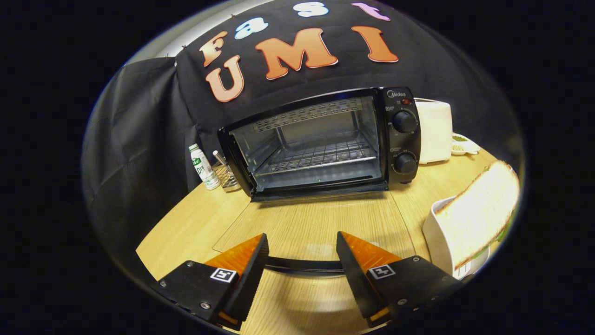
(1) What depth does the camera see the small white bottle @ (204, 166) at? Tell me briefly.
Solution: 16.7 in, roughly.
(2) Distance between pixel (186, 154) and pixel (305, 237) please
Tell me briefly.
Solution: Straight line: 37.7 in.
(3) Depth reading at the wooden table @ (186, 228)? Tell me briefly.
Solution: Depth: 11.7 in.
